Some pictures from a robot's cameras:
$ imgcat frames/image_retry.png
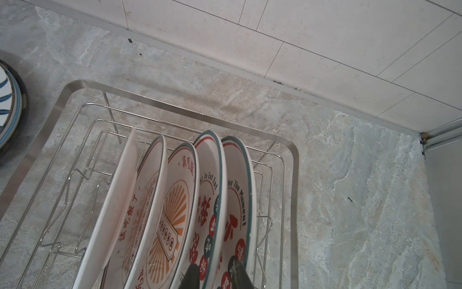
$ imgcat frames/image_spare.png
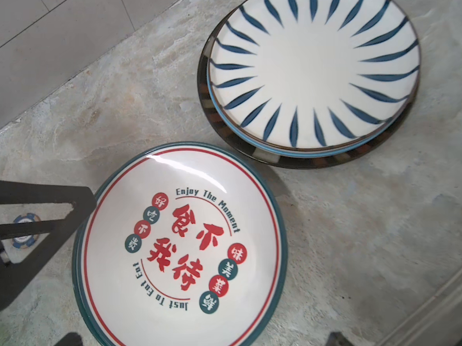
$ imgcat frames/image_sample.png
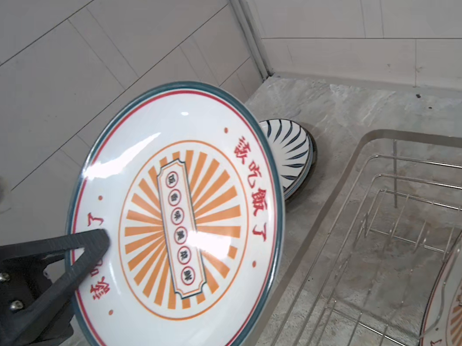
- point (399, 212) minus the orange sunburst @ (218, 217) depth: 17.5 centimeters
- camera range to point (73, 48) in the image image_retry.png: 35.7 centimeters
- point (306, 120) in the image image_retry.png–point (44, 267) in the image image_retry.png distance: 52.4 centimeters
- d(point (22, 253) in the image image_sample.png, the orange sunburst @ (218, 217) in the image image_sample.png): 14.8 centimeters
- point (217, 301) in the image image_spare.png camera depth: 23.9 centimeters
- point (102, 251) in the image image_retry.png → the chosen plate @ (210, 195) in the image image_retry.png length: 8.5 centimeters
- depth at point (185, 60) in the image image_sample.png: 70.1 centimeters
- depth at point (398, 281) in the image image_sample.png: 31.4 centimeters
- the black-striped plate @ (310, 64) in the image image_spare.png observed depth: 30.3 centimeters
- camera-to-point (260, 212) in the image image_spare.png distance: 25.9 centimeters
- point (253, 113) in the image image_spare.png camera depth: 28.5 centimeters
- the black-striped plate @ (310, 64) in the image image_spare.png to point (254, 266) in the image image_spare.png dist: 20.7 centimeters
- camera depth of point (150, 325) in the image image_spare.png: 23.1 centimeters
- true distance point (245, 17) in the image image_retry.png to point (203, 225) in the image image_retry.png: 36.7 centimeters
